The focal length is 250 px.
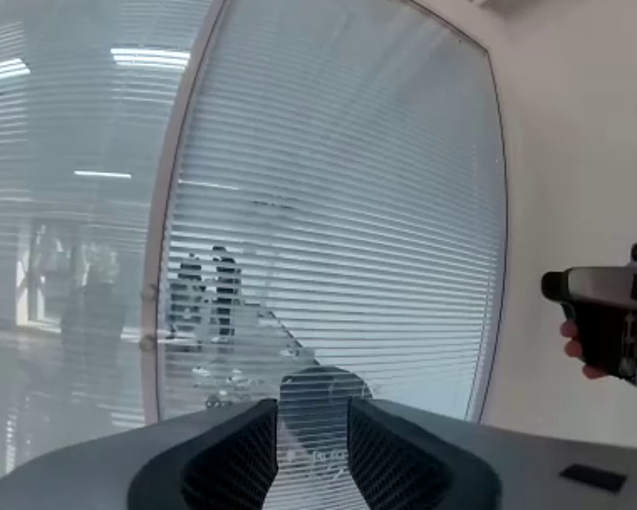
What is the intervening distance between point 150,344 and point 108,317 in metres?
0.11

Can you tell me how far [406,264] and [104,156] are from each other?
816 mm

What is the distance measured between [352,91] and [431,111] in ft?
0.98

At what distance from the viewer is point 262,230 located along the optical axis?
1.930ft

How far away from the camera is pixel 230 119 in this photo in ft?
1.87

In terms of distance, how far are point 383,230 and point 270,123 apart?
0.41 m

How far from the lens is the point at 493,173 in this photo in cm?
86.9

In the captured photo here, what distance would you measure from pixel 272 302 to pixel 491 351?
2.822ft

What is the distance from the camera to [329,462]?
0.59 metres

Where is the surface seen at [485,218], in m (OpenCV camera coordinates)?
(0.611, -0.141, 0.838)

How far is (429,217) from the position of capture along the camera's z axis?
0.75 m

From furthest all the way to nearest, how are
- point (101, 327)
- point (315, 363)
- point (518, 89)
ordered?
point (518, 89) → point (315, 363) → point (101, 327)

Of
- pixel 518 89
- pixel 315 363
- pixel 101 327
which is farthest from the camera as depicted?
pixel 518 89

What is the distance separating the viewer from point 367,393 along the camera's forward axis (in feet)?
2.12

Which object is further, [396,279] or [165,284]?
[396,279]

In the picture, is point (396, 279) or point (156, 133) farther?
point (396, 279)

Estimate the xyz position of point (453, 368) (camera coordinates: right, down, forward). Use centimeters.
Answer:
(47.3, 38.6, 76.9)

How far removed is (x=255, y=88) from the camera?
1.942 feet

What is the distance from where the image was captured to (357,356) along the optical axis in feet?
2.13

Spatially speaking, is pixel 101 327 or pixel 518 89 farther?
pixel 518 89

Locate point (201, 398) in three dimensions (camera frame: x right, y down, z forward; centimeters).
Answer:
(-27.8, 33.8, 51.1)

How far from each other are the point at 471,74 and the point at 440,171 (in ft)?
1.91

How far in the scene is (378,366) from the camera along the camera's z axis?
666mm
